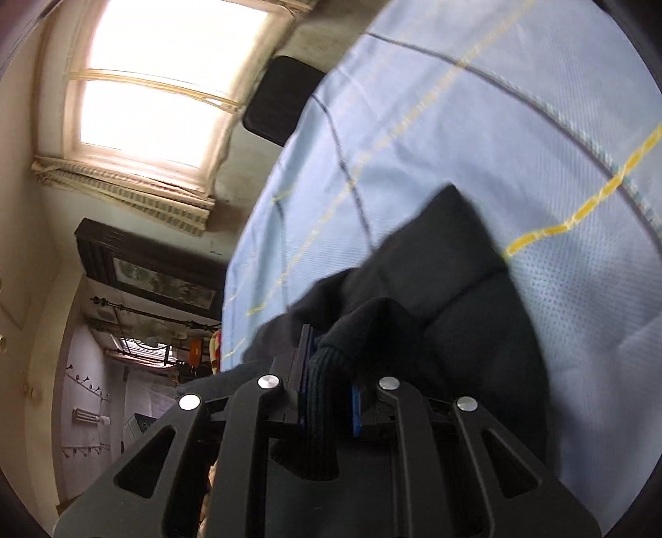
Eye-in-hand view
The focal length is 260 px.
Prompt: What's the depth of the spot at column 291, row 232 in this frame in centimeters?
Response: 36.1

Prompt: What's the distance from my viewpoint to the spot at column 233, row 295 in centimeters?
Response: 62.4

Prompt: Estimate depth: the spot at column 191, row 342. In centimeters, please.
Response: 252.9

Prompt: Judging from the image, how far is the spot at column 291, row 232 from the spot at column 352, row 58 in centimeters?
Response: 31.6

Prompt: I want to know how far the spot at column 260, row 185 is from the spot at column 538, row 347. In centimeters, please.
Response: 144.1

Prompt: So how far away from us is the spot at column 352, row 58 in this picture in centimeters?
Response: 31.1

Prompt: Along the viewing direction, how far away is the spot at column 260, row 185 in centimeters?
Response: 133.7

